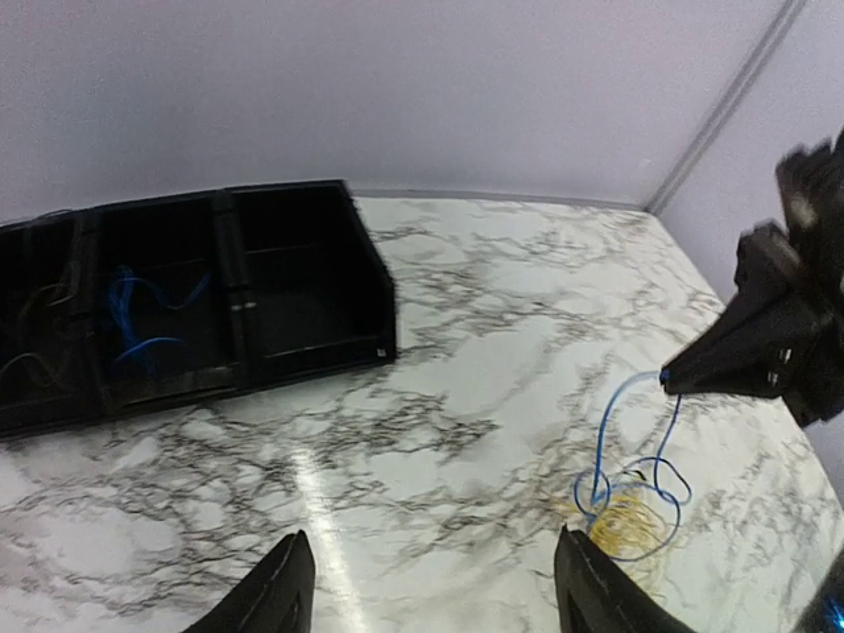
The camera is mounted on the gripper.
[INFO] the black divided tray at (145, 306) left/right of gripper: Left
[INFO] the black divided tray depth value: 35 centimeters
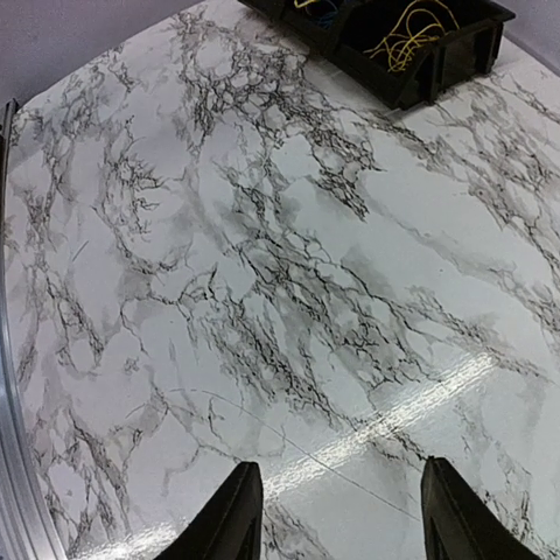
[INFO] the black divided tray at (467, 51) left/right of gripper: Right
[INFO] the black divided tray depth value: 36 centimeters
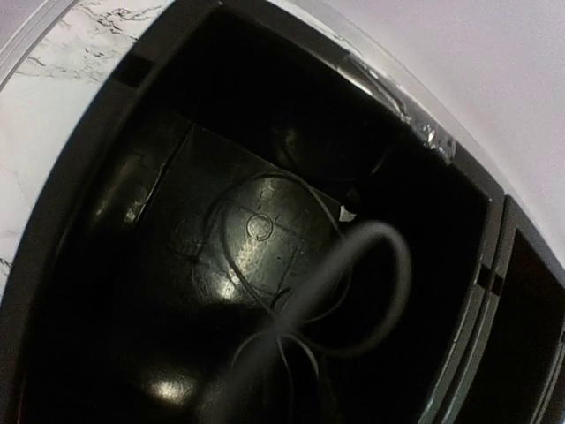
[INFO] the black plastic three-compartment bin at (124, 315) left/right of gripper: Left
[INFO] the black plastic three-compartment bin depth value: 11 centimeters
